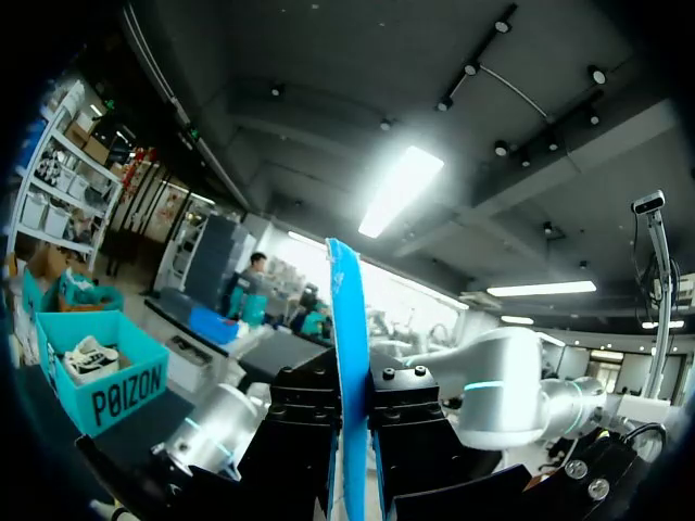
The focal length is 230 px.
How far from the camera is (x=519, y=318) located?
187.55 inches

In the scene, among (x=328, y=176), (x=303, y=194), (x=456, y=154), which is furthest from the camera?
(x=303, y=194)

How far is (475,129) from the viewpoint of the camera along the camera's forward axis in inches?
65.04

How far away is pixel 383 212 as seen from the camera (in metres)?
2.67

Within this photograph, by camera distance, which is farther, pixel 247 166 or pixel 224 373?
pixel 247 166

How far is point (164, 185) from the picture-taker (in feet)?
9.75

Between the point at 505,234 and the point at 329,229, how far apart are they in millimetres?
3515

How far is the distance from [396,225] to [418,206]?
2.681ft

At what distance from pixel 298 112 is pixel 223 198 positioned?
117.23 inches

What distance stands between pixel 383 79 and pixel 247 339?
97.77 inches

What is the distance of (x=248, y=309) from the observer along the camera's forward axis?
1766 mm

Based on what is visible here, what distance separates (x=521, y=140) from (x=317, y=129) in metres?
2.20

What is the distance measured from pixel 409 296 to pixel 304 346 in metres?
3.49

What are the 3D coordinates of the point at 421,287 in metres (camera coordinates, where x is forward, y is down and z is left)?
(5.089, 0.472, -1.556)

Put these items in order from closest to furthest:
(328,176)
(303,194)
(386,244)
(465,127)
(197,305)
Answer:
1. (197,305)
2. (465,127)
3. (328,176)
4. (303,194)
5. (386,244)

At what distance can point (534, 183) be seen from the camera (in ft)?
4.76

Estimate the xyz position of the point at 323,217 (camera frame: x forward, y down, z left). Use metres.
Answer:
(4.980, -1.081, 0.680)

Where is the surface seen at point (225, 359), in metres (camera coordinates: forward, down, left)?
(1.146, 0.563, 0.774)

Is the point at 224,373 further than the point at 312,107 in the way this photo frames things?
No

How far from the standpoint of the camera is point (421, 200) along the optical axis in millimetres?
3011

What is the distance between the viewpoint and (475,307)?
16.884ft

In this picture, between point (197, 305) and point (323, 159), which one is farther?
point (323, 159)

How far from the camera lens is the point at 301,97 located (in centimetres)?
204.9
